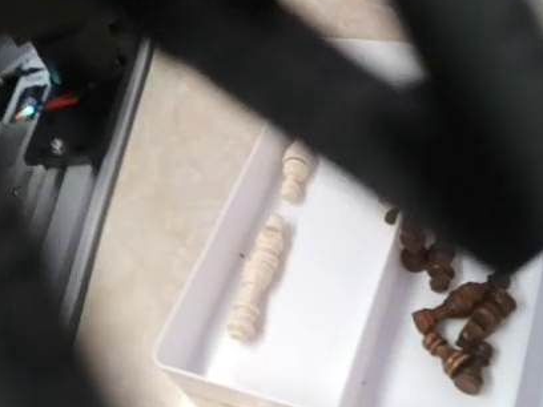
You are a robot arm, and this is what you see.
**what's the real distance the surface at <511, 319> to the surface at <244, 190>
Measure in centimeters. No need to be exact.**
About 18 centimetres, straight-line.

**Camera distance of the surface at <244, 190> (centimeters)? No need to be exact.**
42 centimetres or so.

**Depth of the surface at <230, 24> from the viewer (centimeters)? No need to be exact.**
Around 10 centimetres.

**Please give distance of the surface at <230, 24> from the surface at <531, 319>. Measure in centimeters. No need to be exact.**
I get 31 centimetres.

